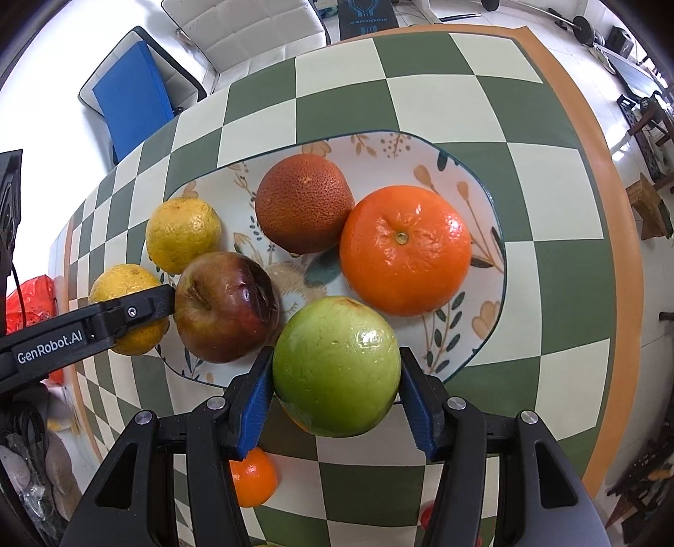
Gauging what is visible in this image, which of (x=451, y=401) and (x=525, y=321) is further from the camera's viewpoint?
(x=525, y=321)

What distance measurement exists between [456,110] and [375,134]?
0.078m

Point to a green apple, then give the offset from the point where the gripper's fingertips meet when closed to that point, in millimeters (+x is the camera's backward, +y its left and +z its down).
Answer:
(337, 366), offset (43, 0, -9)

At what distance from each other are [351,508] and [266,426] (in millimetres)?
100

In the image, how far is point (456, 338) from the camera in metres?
0.124

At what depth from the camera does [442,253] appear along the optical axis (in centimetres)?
9.7

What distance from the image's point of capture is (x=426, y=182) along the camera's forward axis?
0.135 metres

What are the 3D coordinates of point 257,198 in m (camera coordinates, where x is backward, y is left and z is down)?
(-0.123, 0.039, -0.044)

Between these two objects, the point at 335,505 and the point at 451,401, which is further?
the point at 335,505

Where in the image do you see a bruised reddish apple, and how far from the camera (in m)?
[225, 306], 0.116 m

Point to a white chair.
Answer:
[252, 33]

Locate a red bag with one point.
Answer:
(33,303)

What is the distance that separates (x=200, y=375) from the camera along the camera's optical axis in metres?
0.162

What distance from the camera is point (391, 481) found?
0.146 m

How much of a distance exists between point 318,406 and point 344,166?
0.132 m

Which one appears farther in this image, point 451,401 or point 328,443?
point 328,443

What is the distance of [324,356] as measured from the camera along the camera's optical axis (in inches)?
3.43

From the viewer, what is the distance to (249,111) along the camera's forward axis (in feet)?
0.632

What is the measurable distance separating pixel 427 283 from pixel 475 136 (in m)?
0.127

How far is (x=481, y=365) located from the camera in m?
0.136

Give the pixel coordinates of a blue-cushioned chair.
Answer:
[130, 97]

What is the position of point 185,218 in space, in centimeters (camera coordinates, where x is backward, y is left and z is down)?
(-14.1, 9.4, -4.2)
